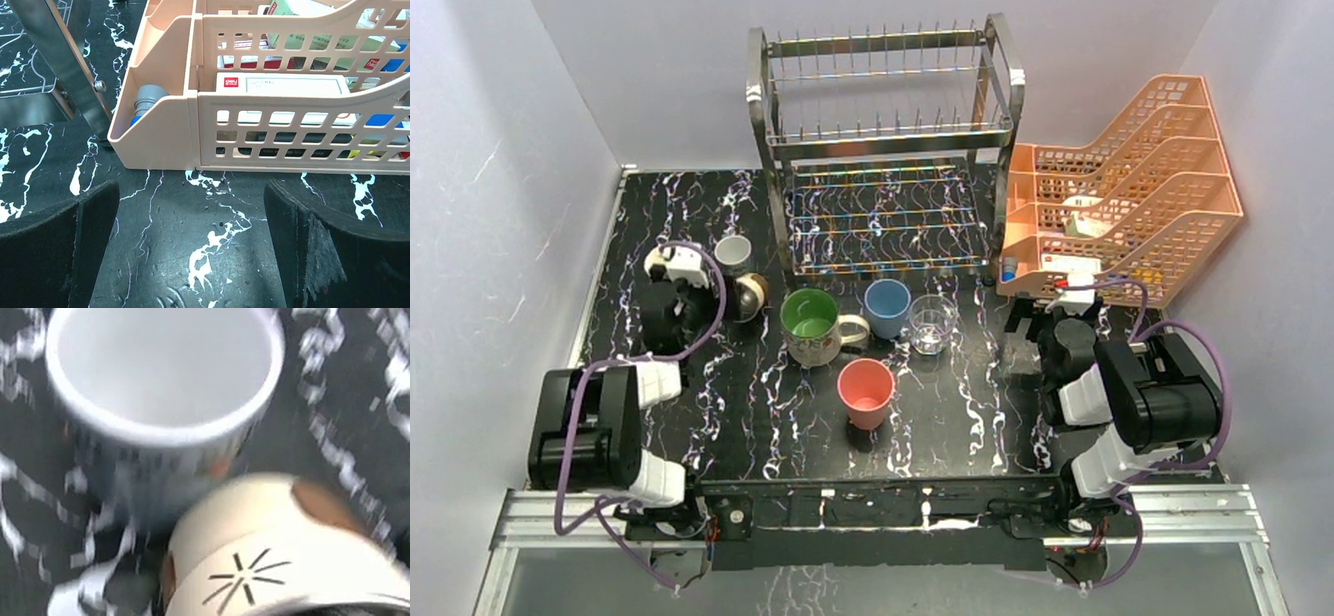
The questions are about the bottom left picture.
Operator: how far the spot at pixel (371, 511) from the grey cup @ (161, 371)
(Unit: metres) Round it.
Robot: 0.12 m.
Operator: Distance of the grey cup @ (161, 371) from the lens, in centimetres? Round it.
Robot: 19 cm.
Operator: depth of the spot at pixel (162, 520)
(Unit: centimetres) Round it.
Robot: 22 cm.
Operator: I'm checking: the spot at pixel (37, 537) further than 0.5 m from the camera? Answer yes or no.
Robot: No.
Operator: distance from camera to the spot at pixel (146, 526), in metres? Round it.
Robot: 0.23 m.
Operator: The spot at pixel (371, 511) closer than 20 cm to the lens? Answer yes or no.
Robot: No.
